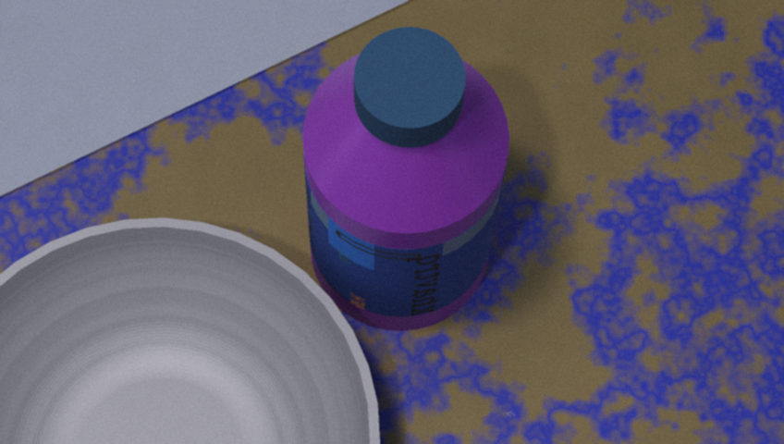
Question: Could you estimate how far the bottle at (403, 179) is from the camera?
Answer: Roughly 507 millimetres from the viewpoint.

Question: Estimate the distance between the camera and the spot at (114, 379).
Answer: 590 millimetres.

Question: Camera distance of the spot at (424, 19)?
Answer: About 643 millimetres from the camera.

Question: I want to know how far the spot at (126, 424) is from the camera.
Answer: That's 585 millimetres.

Question: What's the depth of the spot at (6, 380) in this frame?
Answer: About 577 millimetres from the camera.

Question: Distance from camera to the spot at (641, 296): does it exceed 1000 millimetres? Write 1 for yes and 0 for no.
Answer: 0

